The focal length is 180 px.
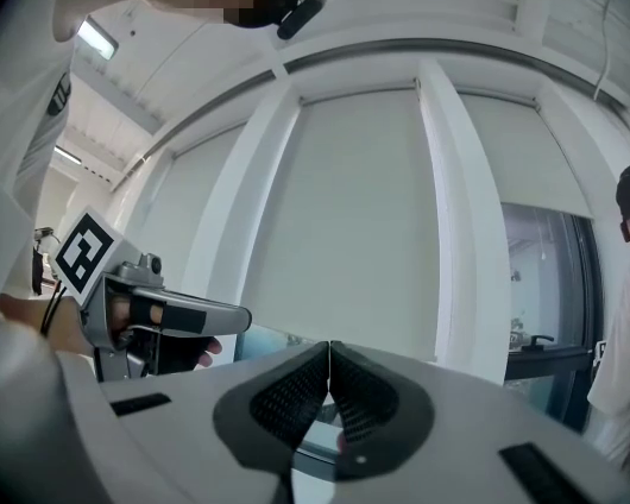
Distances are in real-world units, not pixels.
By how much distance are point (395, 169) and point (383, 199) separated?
0.529ft

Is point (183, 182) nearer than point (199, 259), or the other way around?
point (199, 259)

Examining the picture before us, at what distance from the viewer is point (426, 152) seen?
64.7cm

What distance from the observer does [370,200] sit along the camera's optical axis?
2.236 ft

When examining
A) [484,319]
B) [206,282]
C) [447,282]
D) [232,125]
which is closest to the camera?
[484,319]

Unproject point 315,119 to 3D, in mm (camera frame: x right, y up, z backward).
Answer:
(-12, 839, -993)

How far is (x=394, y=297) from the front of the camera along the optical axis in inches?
21.37

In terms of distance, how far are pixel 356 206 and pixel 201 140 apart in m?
1.940

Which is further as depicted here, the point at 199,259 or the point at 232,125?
the point at 232,125

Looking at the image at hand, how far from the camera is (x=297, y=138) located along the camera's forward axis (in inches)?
38.86

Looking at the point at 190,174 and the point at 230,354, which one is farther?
the point at 190,174

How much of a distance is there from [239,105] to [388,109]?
4.129 ft

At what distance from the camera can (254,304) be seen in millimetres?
743

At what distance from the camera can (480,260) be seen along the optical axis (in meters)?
0.316

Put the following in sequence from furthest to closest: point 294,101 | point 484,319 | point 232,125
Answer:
point 232,125 > point 294,101 > point 484,319

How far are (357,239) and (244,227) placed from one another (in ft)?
1.684

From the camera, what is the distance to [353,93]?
0.955 meters

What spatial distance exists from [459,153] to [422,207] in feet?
0.755

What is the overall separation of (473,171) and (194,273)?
3.516 feet

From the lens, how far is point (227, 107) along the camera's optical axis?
1.305m

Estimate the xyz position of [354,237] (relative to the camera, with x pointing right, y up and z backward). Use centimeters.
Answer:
(14.9, 5.6, -66.1)

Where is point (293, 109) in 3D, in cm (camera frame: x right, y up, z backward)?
(-16.7, 95.4, -103.3)

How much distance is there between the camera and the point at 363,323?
55.7 cm
